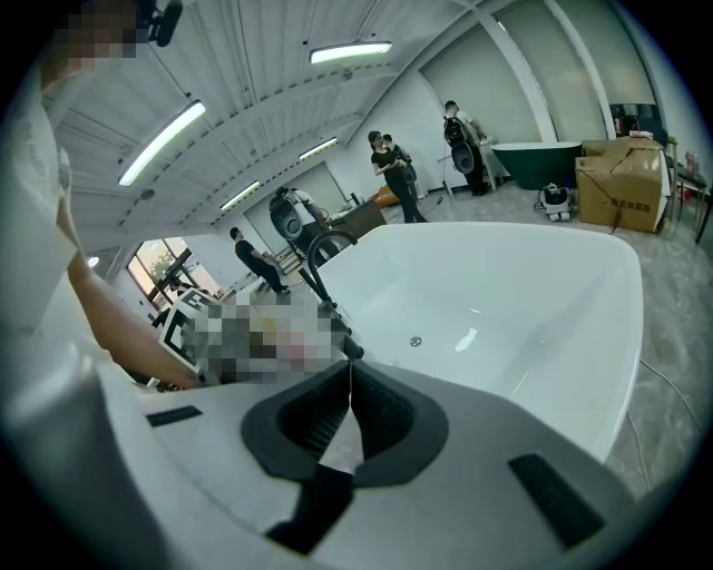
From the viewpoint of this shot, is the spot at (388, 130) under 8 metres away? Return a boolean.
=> True
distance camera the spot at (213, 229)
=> 4.05 metres.
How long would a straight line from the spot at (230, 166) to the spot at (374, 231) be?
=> 3.62 metres.
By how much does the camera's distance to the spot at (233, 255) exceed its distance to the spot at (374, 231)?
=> 3.16 metres.
